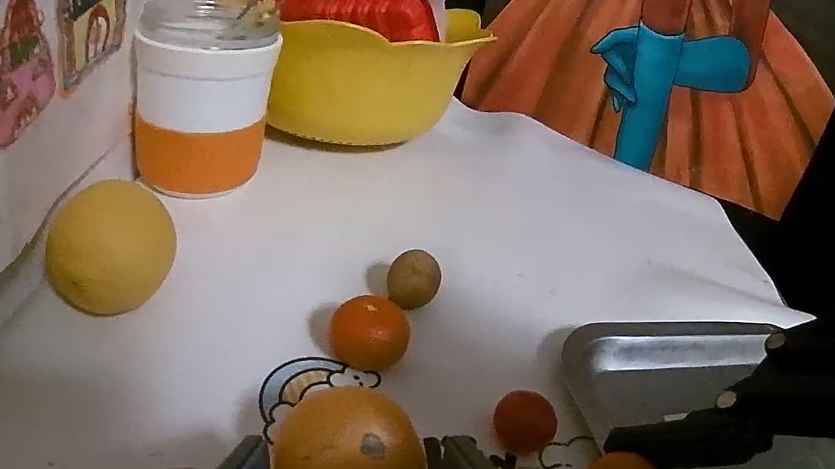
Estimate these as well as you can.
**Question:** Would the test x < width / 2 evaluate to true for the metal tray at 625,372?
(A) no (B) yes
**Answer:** (A)

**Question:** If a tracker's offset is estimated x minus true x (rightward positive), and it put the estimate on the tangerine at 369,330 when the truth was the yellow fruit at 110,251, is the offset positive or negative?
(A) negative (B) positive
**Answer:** (B)

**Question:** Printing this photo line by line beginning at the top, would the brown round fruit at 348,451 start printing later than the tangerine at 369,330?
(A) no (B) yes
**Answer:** (B)

